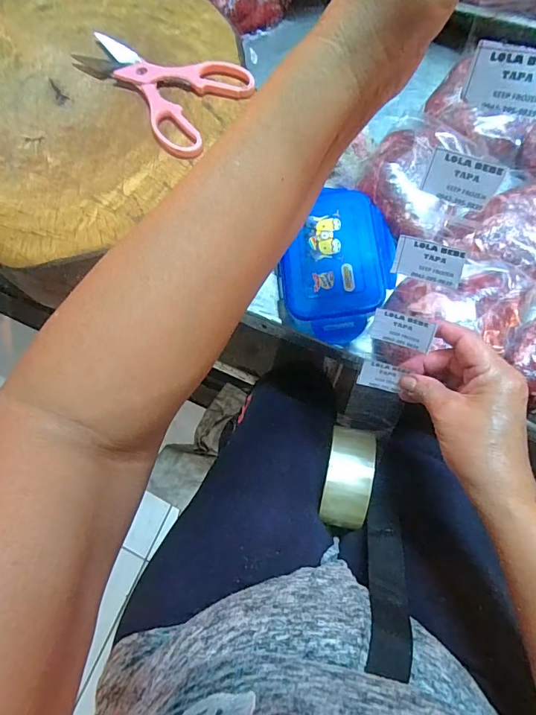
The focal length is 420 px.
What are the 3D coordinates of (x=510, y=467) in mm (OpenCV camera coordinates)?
(162, 74, 278)

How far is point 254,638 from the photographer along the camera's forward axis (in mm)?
314

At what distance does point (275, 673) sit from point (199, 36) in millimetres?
592

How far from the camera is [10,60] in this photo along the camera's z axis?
0.47 meters

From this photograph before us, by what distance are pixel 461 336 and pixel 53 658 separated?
30.5cm

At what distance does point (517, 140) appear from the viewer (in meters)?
0.44

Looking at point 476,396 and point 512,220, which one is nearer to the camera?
point 476,396

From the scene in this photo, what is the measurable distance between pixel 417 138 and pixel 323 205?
0.13 metres

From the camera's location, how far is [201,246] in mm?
194

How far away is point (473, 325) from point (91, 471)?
344mm

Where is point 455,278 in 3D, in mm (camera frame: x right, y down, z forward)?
(130, -55, 286)

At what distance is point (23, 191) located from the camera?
414 mm

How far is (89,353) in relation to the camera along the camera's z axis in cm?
19.1

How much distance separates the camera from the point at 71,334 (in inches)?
7.56

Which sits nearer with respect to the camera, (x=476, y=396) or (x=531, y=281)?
(x=476, y=396)

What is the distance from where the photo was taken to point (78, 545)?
0.559ft

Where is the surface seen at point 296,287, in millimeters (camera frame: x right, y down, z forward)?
(29, -72, 425)

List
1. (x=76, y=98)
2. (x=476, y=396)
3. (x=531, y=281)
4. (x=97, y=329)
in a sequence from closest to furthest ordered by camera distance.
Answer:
(x=97, y=329) < (x=476, y=396) < (x=531, y=281) < (x=76, y=98)

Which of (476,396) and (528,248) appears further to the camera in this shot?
(528,248)

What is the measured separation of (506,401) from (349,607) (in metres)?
0.20

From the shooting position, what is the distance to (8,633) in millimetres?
134

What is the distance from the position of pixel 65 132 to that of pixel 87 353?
0.36 meters

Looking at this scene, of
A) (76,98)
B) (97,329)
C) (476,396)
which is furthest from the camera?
(76,98)
